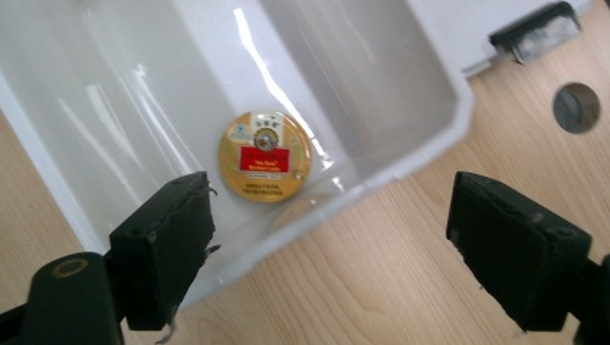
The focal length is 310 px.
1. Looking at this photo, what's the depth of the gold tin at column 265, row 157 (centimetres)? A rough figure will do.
About 24 centimetres from the camera.
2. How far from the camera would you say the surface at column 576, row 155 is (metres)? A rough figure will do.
Close to 0.29 metres.
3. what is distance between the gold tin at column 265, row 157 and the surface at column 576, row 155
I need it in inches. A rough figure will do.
11 inches or so.
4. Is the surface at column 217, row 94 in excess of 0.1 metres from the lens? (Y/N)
Y.
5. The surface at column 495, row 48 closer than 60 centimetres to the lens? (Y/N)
Y.
